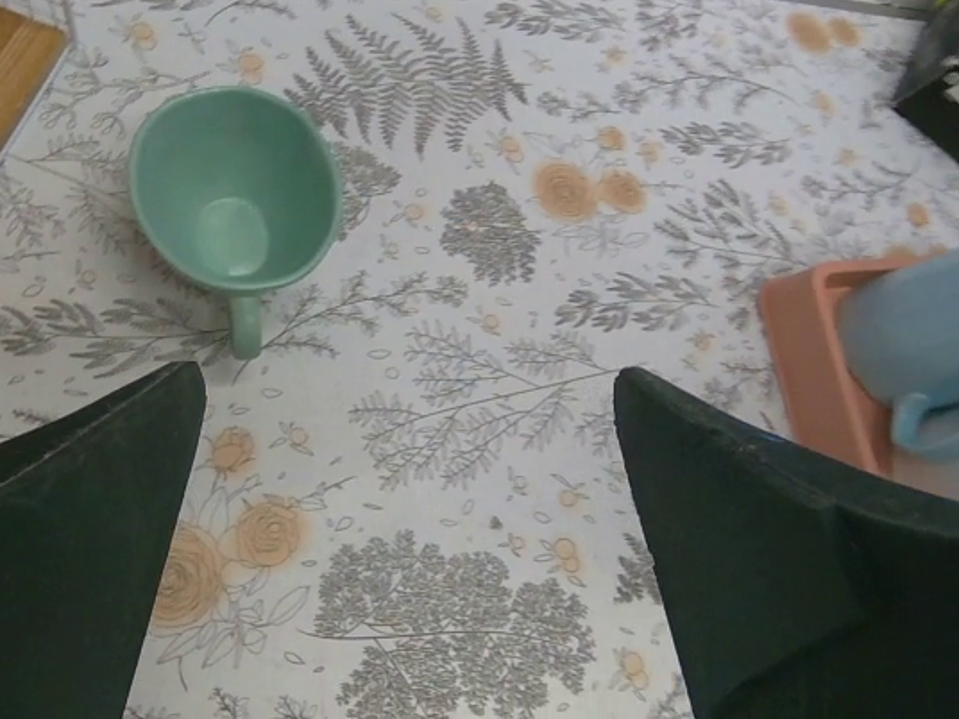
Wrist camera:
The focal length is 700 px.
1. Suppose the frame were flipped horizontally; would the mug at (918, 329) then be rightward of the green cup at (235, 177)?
no
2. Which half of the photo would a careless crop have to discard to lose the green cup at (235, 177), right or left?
left
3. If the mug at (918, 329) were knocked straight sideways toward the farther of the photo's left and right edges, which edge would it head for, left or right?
left
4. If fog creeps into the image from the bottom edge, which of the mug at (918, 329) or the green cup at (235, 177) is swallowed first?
the mug
